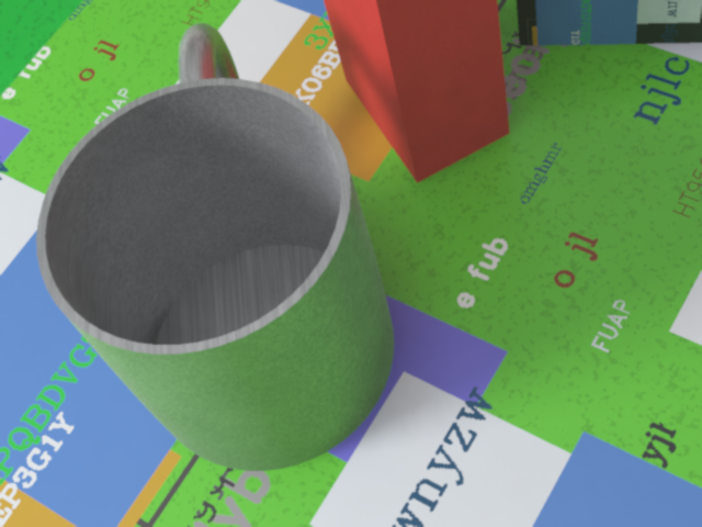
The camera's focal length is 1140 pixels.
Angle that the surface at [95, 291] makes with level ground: 90 degrees
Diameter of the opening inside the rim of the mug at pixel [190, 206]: 7.1 centimetres
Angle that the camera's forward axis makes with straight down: 32 degrees
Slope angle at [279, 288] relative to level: 0 degrees
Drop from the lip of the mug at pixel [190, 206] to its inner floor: 7.6 centimetres
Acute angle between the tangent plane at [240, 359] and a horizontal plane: 90 degrees
